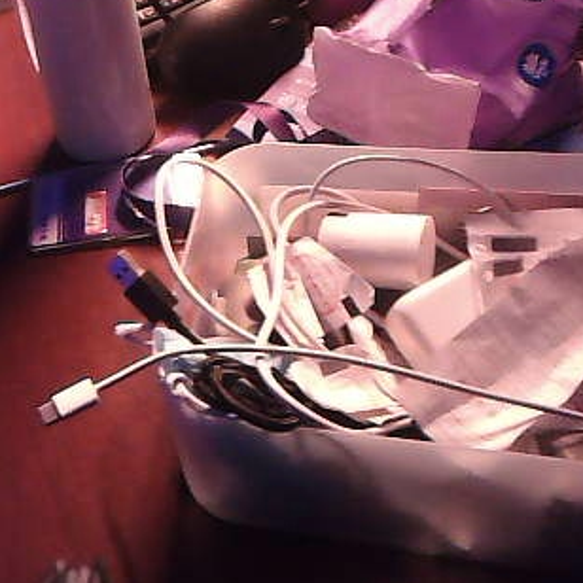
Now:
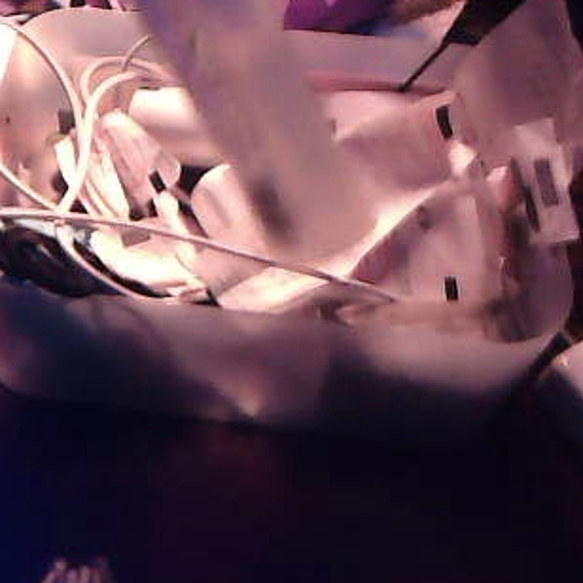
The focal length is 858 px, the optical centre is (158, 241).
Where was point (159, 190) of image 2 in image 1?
[353, 314]
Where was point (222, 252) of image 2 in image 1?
[426, 382]
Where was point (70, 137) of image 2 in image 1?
[263, 264]
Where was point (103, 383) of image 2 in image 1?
[306, 512]
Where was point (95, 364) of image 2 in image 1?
[298, 493]
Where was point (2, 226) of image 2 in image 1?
[206, 359]
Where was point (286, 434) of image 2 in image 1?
[504, 571]
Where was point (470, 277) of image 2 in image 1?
out of view
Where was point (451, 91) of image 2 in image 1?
out of view
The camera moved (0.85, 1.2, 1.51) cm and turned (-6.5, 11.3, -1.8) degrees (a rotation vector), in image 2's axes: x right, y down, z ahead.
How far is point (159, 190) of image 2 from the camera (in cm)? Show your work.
Match in image 1: (353, 314)
Lens distortion: small
Corrected for the turn = (353, 314) rotated by (6.5, -11.3, 1.8) degrees = (179, 219)
Parallax in y = 219 - 190 = 29 px
Pixels from centre = 219 - 241 = -22 px
Depth = (focal length · move down - pixels from centre · move ahead) / parallax = (858 · 1.2 - (-22) · 1.51) / 29 = (1029.6 - (-33.22)) / 29 = 1062.82 / 29 = 36.6 cm
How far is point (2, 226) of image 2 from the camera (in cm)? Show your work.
Match in image 1: (206, 359)
Lens distortion: small
Corrected for the turn = (206, 359) rotated by (6.5, -11.3, 1.8) degrees = (34, 260)
Parallax in y = 260 - 226 = 34 px
Pixels from centre = 260 - 241 = 19 px
Depth = (focal length · move down - pixels from centre · move ahead) / parallax = (858 · 1.2 - 19 · 1.51) / 34 = (1029.6 - 28.69) / 34 = 1000.91 / 34 = 29.4 cm
